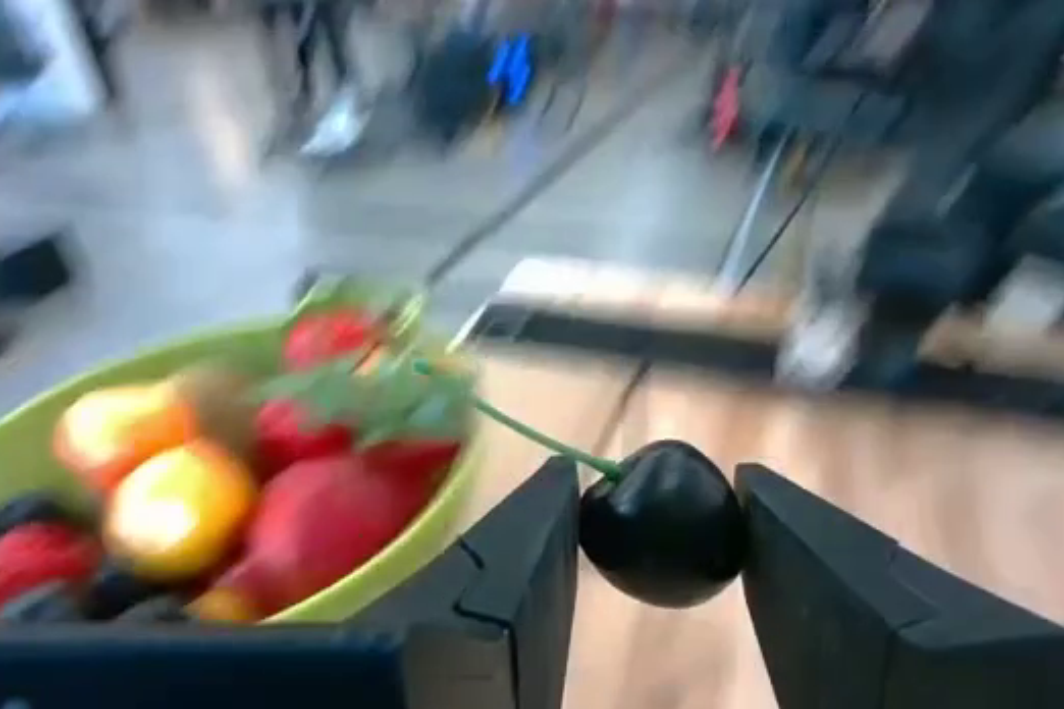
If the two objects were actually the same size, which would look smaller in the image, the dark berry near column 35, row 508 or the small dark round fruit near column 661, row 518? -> the dark berry
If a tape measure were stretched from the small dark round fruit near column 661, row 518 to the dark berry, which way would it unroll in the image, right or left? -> left
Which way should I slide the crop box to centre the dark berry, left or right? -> left
